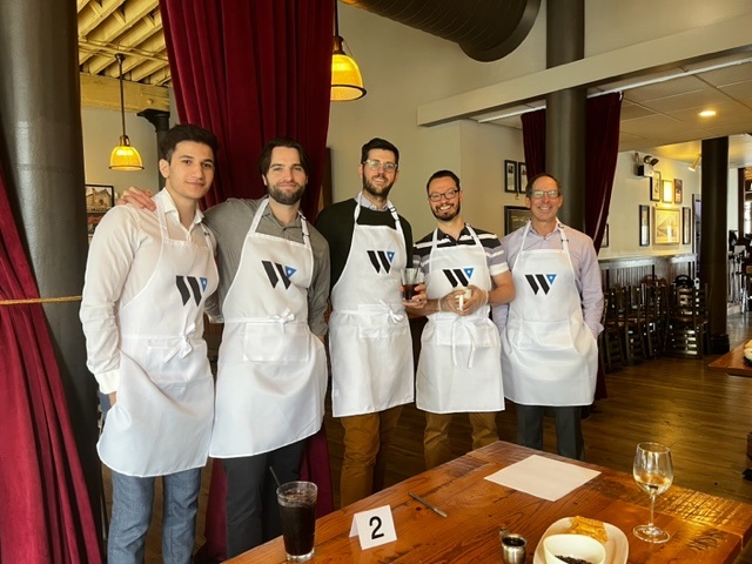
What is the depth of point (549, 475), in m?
1.64
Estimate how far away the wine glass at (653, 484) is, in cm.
138.1
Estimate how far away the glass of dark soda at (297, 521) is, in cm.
124.4
